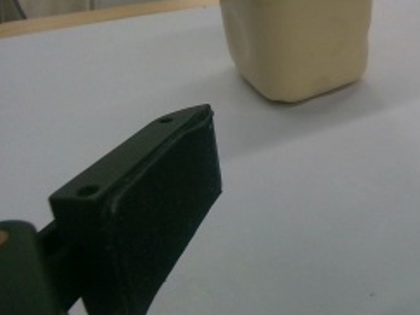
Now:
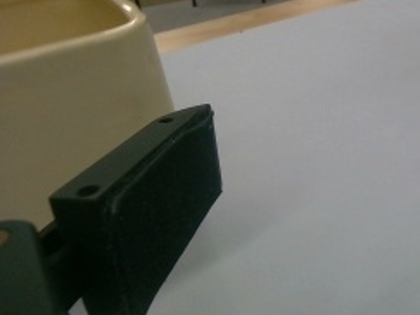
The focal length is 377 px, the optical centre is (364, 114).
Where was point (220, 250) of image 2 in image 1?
[384, 106]
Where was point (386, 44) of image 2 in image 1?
out of view
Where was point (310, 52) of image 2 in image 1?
out of view
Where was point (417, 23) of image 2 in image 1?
out of view
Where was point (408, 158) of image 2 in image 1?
out of view
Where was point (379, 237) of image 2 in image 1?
out of view
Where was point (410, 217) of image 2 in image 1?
out of view
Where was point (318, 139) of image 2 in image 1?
out of view
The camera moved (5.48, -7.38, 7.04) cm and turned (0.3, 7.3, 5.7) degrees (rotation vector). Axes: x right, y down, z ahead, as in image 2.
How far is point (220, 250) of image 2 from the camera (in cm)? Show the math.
In image 1: (384, 106)
Lens distortion: small
Corrected for the turn = (384, 106) rotated by (-0.3, -7.3, -5.7) degrees = (335, 108)
Parallax in y = 108 − 250 = -142 px
Pixels from centre = 108 − 114 = -6 px
Depth = (focal length × move down − pixels from centre × move ahead) ÷ parallax = (377 × (-7.38) − (-6) × 7.04) ÷ (-142) = (-2782.26 − (-42.24)) ÷ (-142) = -2740.02 ÷ (-142) = 19.3 cm
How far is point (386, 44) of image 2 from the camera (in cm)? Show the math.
In image 1: out of view, so can't triangulate
Estimated depth ≈ 39.9 cm
